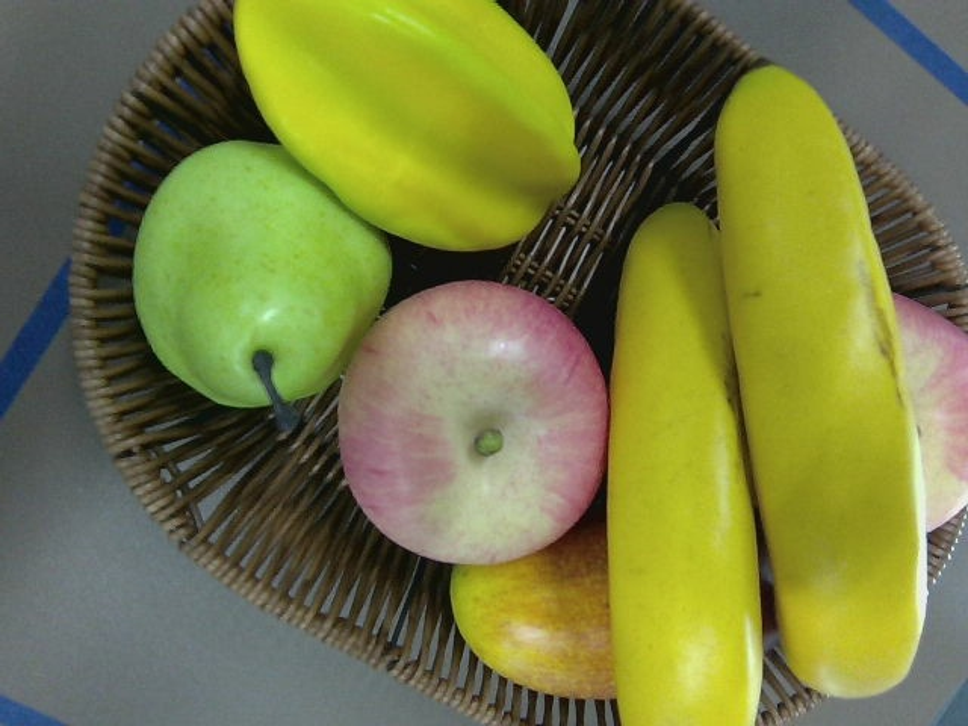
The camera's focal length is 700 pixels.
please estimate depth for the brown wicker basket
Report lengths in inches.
9.3
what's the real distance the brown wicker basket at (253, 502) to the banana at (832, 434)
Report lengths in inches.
7.0
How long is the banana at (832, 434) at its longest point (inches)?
7.0
